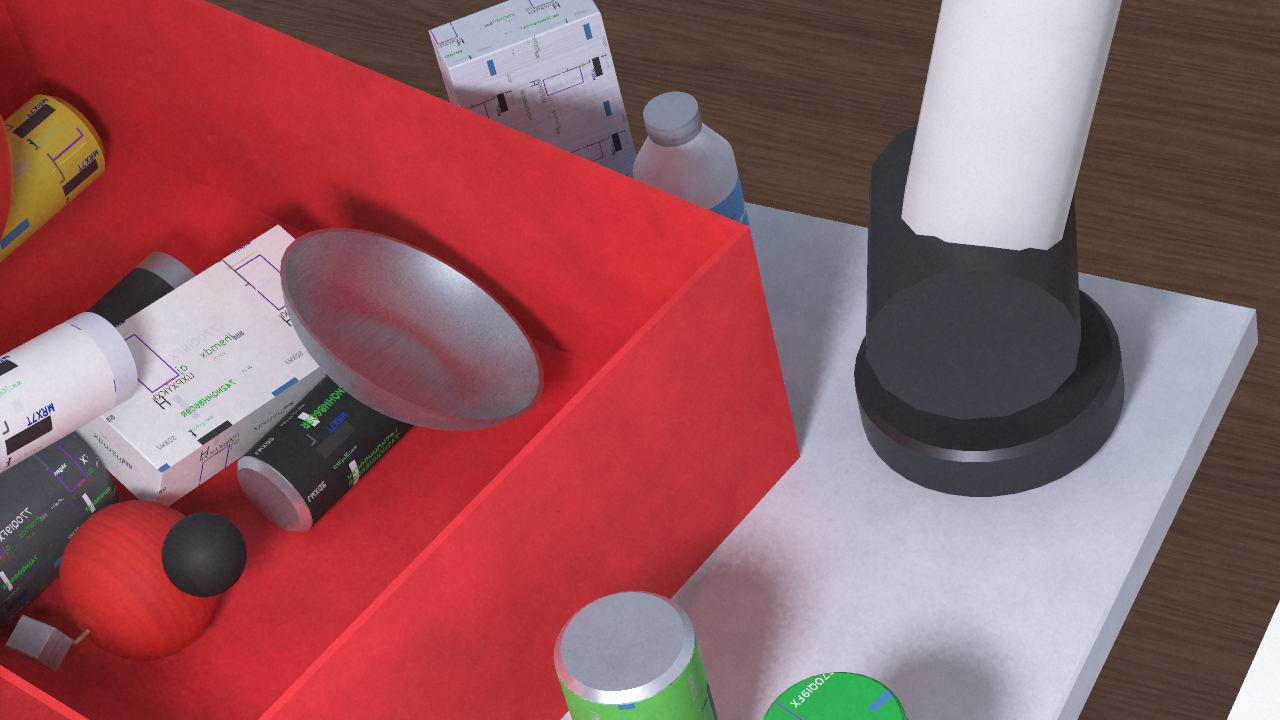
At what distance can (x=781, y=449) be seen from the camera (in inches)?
63.93

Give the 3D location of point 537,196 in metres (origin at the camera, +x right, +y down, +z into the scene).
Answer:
(-0.054, -0.086, 1.629)

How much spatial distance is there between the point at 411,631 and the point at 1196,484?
1.45 m

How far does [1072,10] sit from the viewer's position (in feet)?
4.58

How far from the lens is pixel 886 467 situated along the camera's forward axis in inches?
63.99

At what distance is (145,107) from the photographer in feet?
6.12

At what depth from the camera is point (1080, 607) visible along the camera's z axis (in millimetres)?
1537

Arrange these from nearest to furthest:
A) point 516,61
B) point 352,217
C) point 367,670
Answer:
point 367,670, point 516,61, point 352,217

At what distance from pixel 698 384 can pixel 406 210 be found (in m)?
0.27

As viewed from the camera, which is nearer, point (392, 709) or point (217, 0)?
point (392, 709)

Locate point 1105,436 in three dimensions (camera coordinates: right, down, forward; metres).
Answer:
(0.241, 0.040, 1.601)

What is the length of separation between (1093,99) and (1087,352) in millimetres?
188

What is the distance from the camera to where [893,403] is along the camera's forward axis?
1.61 metres

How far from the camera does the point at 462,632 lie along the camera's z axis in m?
1.45

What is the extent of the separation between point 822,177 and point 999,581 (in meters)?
1.58

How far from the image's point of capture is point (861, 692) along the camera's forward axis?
4.568ft

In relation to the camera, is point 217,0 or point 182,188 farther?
point 217,0
